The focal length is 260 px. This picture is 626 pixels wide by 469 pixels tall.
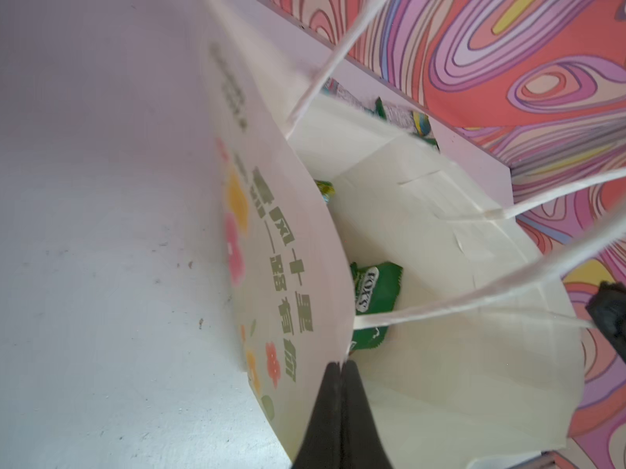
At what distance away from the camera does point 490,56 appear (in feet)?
1.649

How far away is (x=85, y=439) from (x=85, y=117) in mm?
293

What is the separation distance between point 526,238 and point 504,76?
587 millimetres

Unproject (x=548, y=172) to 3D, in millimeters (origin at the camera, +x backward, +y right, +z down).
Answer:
(-731, 712, -176)

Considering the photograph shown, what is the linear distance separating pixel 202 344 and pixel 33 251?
0.562 ft

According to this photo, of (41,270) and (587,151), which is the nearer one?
(41,270)

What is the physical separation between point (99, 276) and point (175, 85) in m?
0.229

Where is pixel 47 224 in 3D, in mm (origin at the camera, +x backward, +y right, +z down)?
(-268, -248, -9)

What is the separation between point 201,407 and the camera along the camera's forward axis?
0.297 metres

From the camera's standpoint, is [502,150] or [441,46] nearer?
[441,46]

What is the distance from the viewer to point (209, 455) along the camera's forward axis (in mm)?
292

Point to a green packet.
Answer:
[377, 296]

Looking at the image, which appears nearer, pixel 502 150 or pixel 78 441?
pixel 78 441

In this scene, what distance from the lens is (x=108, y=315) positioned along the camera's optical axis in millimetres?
276

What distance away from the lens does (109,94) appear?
0.310 meters

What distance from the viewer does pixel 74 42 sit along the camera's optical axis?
30.4cm

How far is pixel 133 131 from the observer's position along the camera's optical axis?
0.314 m

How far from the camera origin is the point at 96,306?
0.273 meters
